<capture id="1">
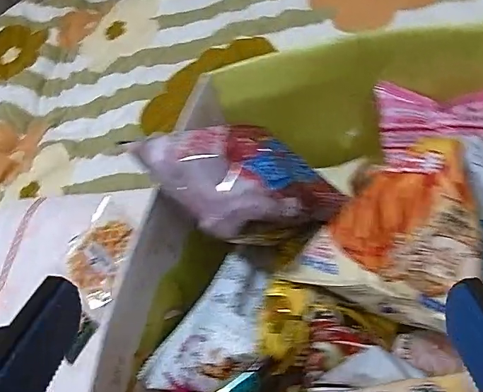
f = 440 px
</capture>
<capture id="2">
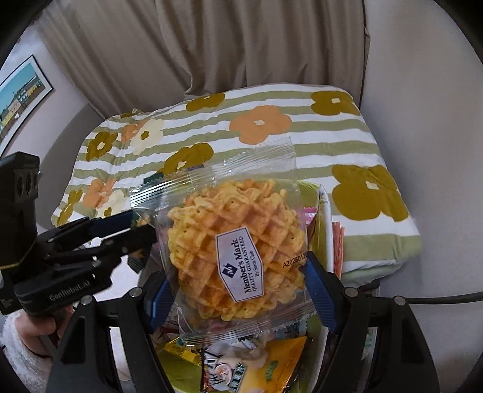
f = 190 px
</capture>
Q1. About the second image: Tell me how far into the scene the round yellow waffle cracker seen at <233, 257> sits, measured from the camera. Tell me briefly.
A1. That's 9.1 cm.

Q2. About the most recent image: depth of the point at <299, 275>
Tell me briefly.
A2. Estimated at 10.1 cm.

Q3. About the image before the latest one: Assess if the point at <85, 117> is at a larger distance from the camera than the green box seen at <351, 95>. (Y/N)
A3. Y.

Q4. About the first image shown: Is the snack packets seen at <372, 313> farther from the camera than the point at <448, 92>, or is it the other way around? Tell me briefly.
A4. The point at <448, 92>, by depth.

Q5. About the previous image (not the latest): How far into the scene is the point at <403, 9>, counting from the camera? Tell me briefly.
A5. Looks like 70.5 cm.

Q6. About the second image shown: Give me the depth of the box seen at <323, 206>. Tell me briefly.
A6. Approximately 22.5 cm.

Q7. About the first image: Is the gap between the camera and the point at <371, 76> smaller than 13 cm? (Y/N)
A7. N.

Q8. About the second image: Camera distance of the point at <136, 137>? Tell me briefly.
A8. 100.2 cm, roughly.

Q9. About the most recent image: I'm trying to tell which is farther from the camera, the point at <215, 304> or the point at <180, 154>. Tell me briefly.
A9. It's the point at <180, 154>.

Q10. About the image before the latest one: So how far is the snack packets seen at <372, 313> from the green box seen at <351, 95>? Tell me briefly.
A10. That's roughly 18.3 cm.

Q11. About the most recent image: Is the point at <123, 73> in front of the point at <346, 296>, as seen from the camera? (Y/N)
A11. N.

